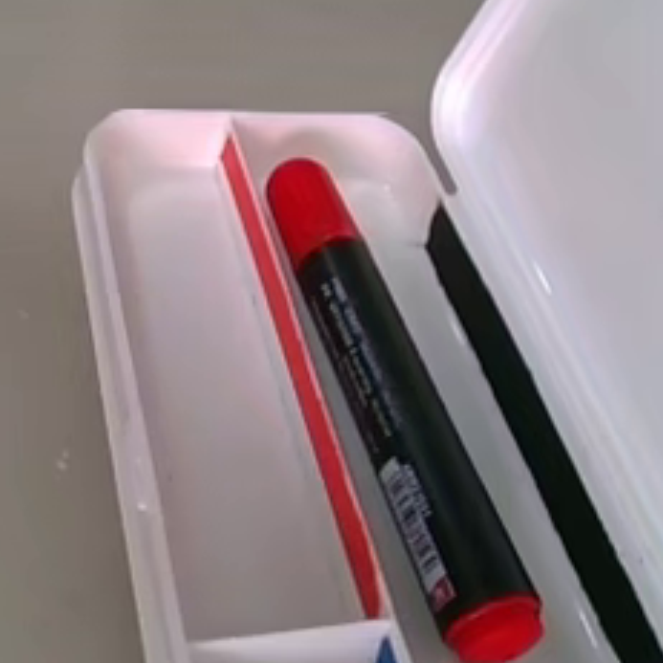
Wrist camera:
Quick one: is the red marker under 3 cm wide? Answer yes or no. Yes.
